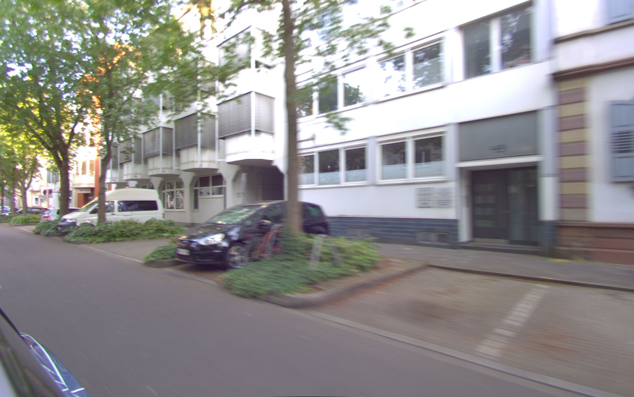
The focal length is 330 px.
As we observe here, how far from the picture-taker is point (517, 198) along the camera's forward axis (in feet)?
31.9

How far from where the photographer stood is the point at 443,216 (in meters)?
10.1

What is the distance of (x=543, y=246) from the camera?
908cm

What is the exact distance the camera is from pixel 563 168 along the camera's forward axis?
8.05 meters

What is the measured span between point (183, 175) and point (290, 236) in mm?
17245

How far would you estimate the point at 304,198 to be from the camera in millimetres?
13987

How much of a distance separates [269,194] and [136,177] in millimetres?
11994

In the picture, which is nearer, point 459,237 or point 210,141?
point 459,237

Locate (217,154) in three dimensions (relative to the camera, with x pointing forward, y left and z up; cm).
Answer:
(1854, 535, 234)

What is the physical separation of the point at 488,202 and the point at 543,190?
1790mm

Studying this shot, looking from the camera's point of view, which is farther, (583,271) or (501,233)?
(501,233)

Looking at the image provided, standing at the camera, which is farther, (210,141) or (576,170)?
(210,141)

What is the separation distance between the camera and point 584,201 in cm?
778

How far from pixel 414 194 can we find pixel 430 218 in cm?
91

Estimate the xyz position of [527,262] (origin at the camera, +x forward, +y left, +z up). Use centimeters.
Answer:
(775, -507, -149)

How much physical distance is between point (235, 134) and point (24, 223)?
2485cm

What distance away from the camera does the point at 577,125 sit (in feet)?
25.8

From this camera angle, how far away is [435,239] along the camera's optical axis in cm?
1029

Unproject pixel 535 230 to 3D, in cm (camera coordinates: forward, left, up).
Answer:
(941, -638, -91)

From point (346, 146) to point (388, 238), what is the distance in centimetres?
371

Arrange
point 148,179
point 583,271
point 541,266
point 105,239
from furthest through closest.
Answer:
point 148,179, point 105,239, point 541,266, point 583,271

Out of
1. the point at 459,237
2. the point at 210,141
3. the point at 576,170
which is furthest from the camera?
the point at 210,141

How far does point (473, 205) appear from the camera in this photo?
10.5 metres
